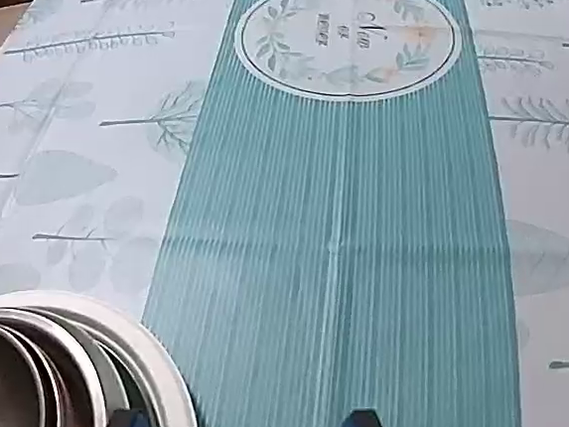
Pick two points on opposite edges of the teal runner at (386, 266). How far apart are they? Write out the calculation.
Physical size ≈ 22.9 cm
Edge pixels: (159, 256), (510, 272)
Size in pixels = √((510 - 159)² + (272 - 256)²) = 351 px
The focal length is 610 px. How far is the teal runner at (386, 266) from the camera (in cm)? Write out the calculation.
Distance from the camera = focal length × physical size / size in pixels = 610 × 22.9 / 351 = 39.8 cm
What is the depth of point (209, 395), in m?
0.341
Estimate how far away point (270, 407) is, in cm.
33.3
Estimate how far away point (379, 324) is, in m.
0.351
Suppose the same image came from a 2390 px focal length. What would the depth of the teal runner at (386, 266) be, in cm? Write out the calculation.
Distance from the camera = focal length × physical size / size in pixels = 2390 × 22.9 / 351 = 155.9 cm
